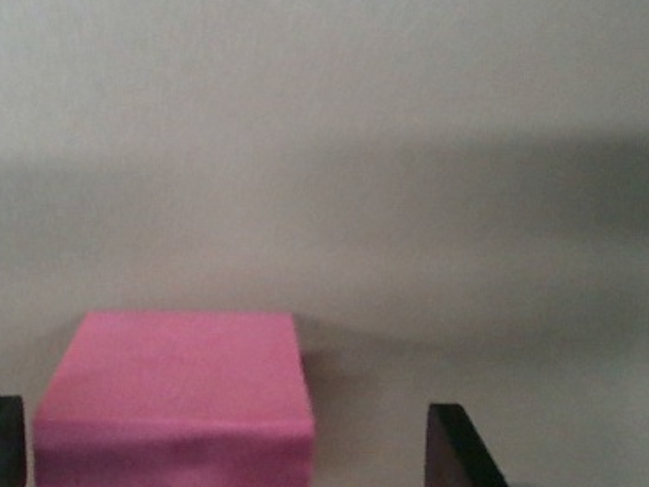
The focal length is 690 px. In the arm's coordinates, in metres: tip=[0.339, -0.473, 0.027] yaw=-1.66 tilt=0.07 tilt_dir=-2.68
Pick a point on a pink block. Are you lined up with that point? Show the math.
Pink block: pixel (173, 456)
Where the gripper would land: (227, 437)
Gap right in the picture ≈ -0.011 m
Gap up in the picture ≈ 0.009 m (measured parallel to the ground, though from here the point appears below the landing spot)
Picture right, in the arm's axes = (cos(yaw), sin(yaw)) = (cos(-1.66), sin(-1.66)) = (-0.089, -0.996)
Picture up, in the arm's axes = (-sin(yaw), cos(yaw)) = (0.996, -0.089)
Move = gap right * picture right + gap up * picture up = -0.011 * (-0.089, -0.996) + 0.009 * (0.996, -0.089) = (0.010, 0.010) m
New position = tip + move = (0.339, -0.473) + (0.010, 0.010) = (0.349, -0.463) m
Distance to move = sqrt(0.010^2 + 0.010^2) = 0.014 m
Lined up (within 0.02 m)? 0.014 < 0.02, so yes
